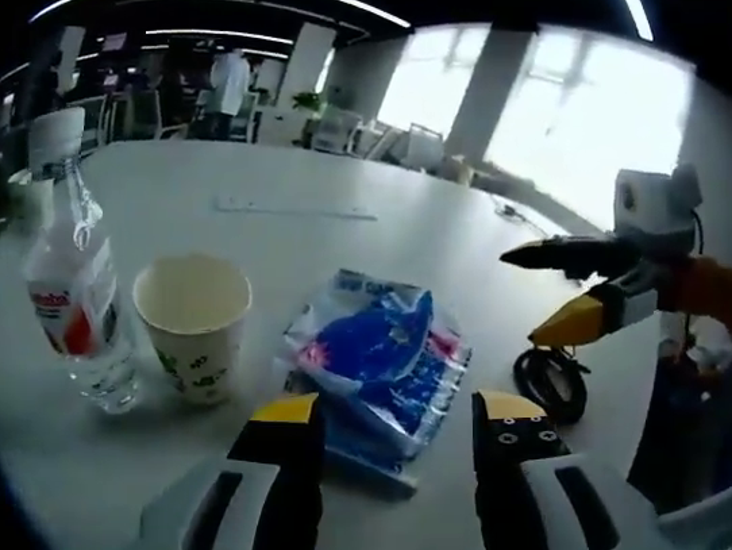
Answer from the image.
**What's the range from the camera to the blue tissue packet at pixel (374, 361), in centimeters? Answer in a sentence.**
The camera is separated from the blue tissue packet at pixel (374, 361) by 20 centimeters.

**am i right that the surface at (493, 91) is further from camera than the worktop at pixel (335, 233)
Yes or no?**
yes

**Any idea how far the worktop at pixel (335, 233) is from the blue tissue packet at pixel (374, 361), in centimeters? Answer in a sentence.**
Between the worktop at pixel (335, 233) and the blue tissue packet at pixel (374, 361), the distance is 27 centimeters.

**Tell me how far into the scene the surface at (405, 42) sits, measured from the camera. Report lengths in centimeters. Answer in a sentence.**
The surface at (405, 42) appears at a camera distance of 341 centimeters.

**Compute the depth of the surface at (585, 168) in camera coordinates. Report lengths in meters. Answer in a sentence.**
Seen from the camera, the surface at (585, 168) lies at a depth of 1.71 meters.

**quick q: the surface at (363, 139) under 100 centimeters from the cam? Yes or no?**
no

